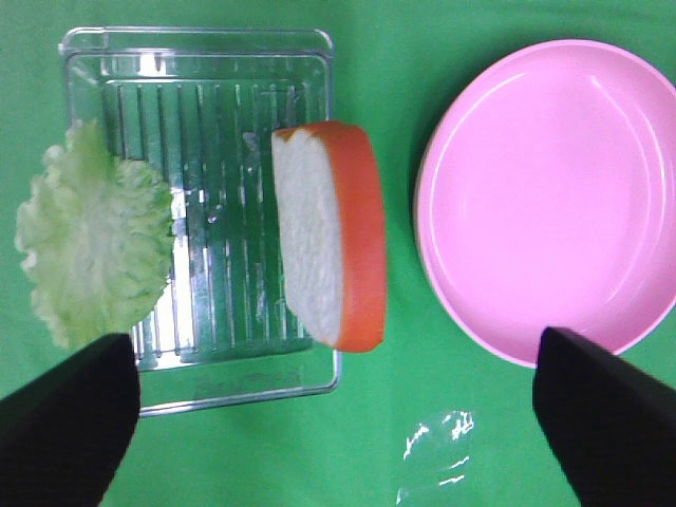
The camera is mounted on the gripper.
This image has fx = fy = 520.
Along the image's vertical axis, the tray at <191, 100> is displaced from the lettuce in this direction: up.
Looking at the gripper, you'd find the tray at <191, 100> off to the left in this shot.
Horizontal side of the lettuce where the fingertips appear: right
